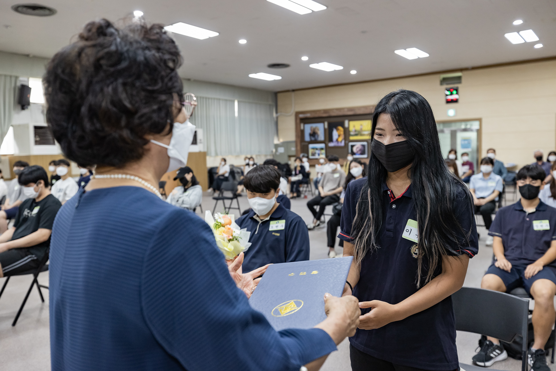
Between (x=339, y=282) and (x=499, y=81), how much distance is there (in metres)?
13.3

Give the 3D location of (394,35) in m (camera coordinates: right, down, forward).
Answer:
(2.63, -3.38, 8.66)

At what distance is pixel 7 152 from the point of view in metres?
10.1

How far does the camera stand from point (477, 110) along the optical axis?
40.9 feet

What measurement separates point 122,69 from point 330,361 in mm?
2759

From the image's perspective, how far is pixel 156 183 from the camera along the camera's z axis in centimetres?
79

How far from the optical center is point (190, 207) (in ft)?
20.7

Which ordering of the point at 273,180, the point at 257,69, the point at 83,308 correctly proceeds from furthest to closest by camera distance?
the point at 257,69
the point at 273,180
the point at 83,308

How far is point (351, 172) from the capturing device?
652 cm

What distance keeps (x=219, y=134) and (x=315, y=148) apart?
13.1ft

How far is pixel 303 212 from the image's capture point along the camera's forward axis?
30.1ft

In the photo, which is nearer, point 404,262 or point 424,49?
point 404,262

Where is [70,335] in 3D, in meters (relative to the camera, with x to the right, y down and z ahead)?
(-0.39, 0.28, 0.72)

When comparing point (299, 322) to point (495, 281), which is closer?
point (299, 322)

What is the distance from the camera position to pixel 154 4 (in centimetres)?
656

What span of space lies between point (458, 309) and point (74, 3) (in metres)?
7.16

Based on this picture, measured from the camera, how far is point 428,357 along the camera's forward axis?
1296 millimetres

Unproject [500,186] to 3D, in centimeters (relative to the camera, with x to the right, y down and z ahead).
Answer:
(374, 2, 645)

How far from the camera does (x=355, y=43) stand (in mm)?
9273

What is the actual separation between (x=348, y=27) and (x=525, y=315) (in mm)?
7260

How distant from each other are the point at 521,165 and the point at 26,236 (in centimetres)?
1302

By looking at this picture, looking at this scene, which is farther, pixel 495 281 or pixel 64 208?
pixel 495 281

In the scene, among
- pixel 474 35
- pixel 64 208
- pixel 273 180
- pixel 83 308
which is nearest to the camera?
pixel 83 308
